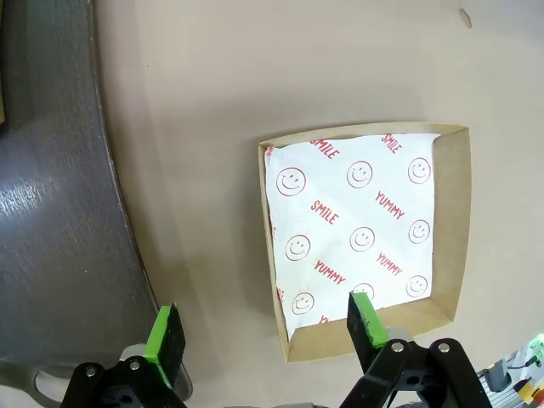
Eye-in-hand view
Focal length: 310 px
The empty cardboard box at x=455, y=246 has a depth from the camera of 19.5cm.
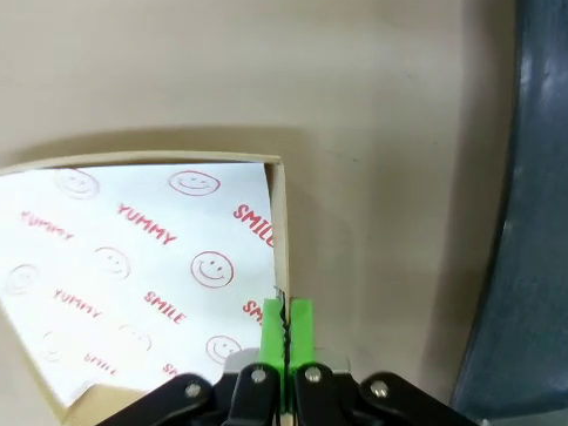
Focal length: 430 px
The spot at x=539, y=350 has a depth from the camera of 17.2cm.
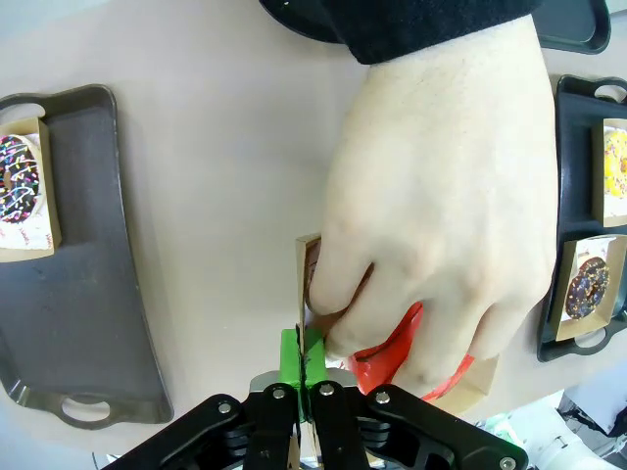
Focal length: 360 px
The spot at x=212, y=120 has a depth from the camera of 32.1cm.
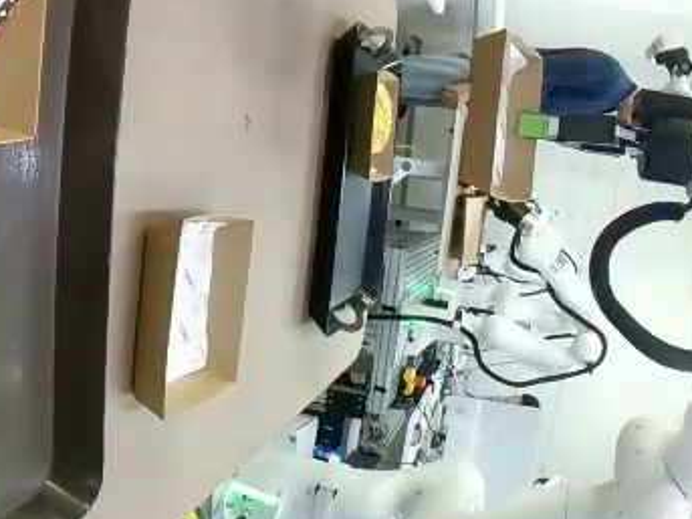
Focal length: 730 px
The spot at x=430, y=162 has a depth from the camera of 288.2cm.
